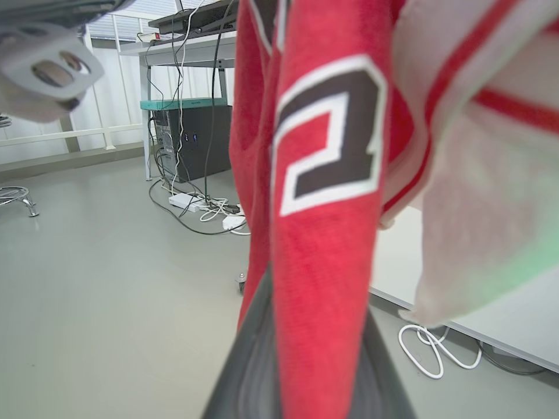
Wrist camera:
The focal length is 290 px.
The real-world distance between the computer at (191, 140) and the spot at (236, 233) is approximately 95 centimeters.
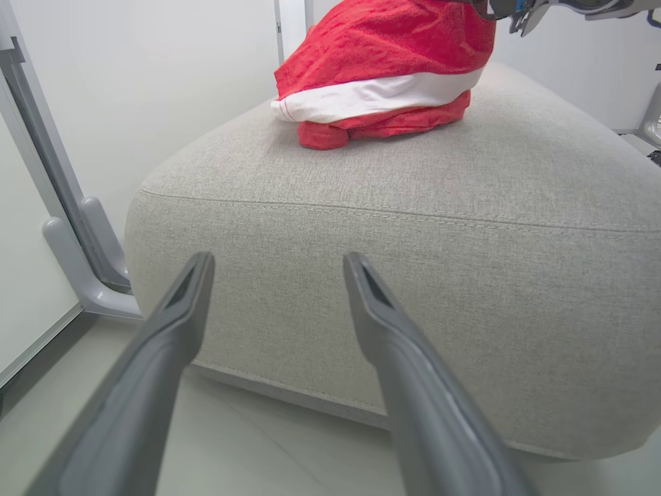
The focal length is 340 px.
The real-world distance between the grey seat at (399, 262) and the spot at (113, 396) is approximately 24 centimeters.
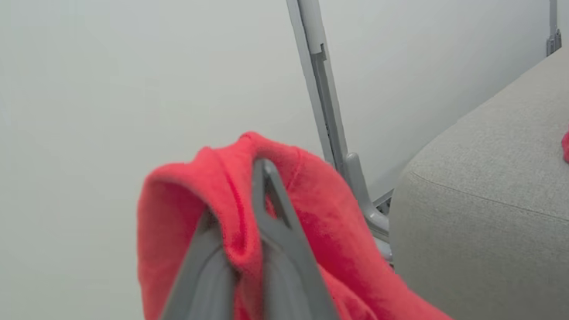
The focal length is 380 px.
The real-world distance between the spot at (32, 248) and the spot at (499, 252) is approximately 62 centimeters.
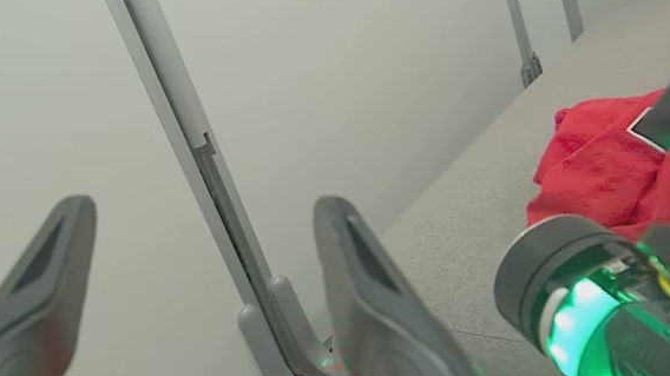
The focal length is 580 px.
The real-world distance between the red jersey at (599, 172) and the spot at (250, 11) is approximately 56 centimeters.
